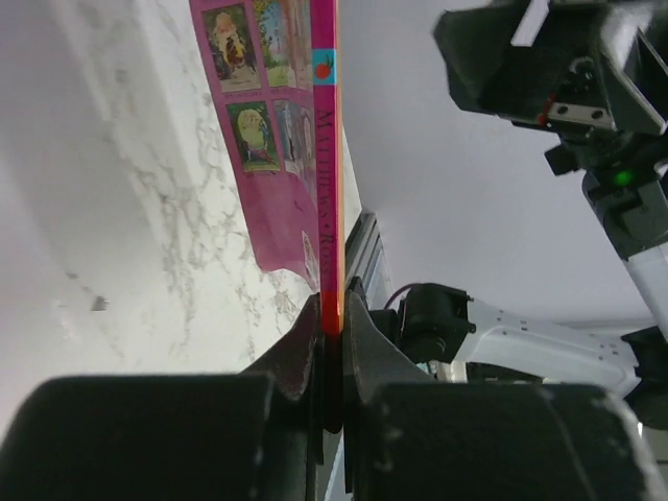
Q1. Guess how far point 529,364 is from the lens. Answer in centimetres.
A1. approximately 45.8 cm

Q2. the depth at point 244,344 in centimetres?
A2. approximately 31.2 cm

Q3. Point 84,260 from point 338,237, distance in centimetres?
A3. approximately 15.3 cm

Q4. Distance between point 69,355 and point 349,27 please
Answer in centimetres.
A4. approximately 60.7 cm

